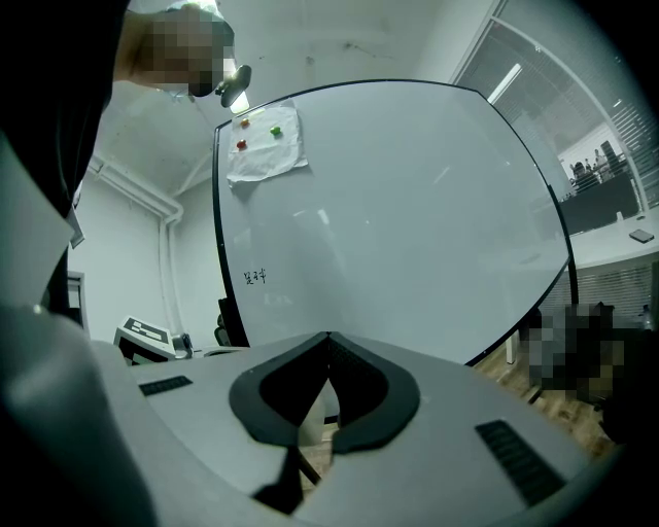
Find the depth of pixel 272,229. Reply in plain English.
The depth is 0.302 m.

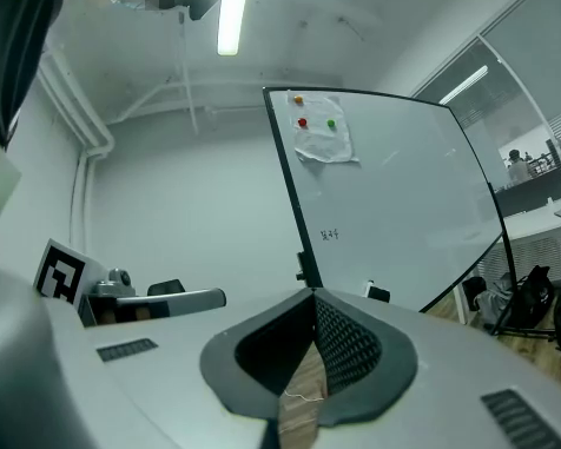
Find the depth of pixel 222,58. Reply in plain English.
The depth is 1.768 m.

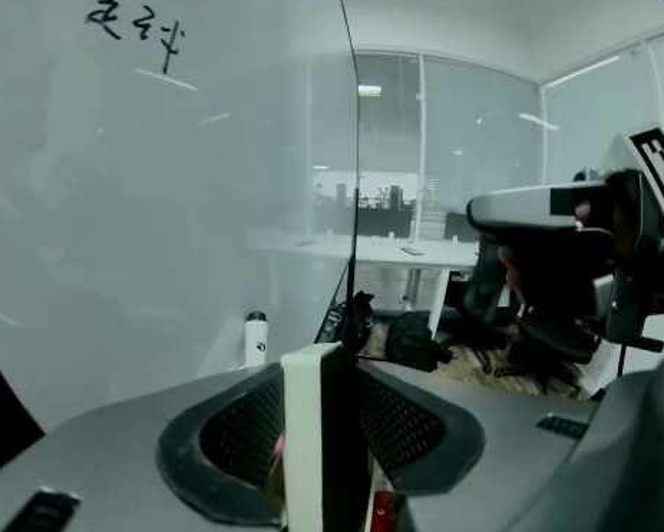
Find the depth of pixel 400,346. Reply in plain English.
The depth is 1.397 m.

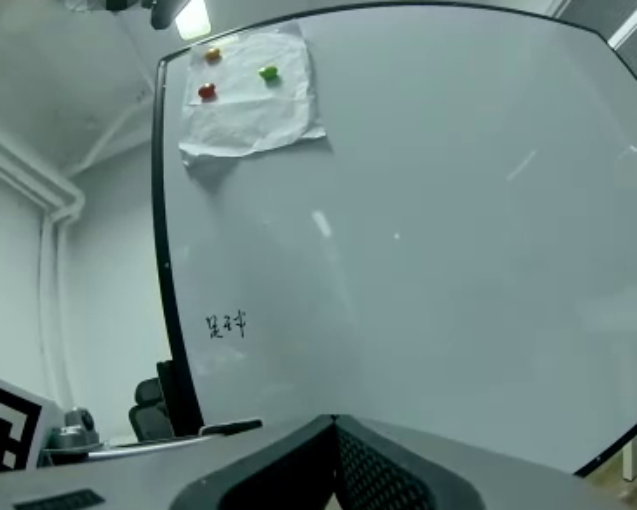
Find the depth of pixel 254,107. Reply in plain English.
The depth is 0.368 m.

